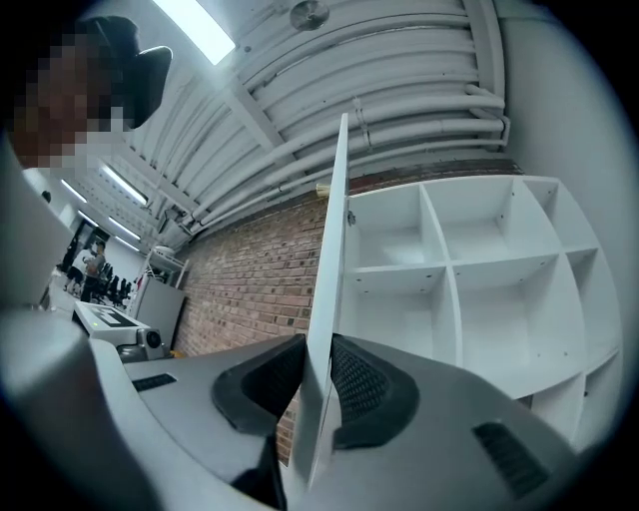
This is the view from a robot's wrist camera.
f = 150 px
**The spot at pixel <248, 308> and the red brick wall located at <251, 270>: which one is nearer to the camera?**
spot at pixel <248, 308>

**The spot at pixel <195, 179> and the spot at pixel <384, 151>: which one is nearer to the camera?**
spot at pixel <384, 151>

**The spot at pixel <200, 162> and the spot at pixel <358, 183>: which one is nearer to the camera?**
spot at pixel <358, 183>

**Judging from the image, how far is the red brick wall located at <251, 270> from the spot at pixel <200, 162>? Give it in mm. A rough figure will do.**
1625

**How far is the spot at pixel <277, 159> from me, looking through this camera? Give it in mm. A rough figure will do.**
1020

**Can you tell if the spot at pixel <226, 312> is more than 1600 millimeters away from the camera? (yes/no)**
No

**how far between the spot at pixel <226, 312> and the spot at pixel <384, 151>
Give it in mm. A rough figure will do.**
1704

